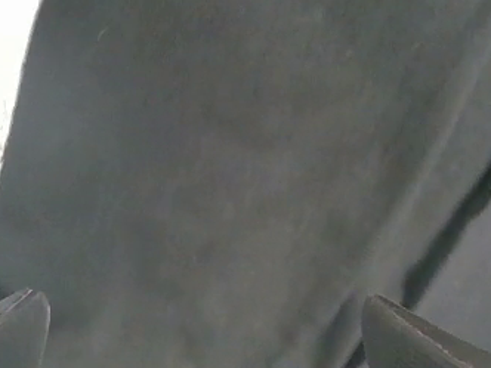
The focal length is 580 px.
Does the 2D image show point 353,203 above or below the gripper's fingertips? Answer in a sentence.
Point 353,203 appears above the gripper's fingertips in the 2D image.
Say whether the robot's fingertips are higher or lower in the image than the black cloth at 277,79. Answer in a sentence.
In the image, the robot's fingertips appear lower than the black cloth at 277,79.
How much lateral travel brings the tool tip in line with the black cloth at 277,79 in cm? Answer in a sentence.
The side offset from the fingertips to the black cloth at 277,79 works out to 2.3 centimeters to the right.
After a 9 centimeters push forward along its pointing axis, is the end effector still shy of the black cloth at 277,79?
no
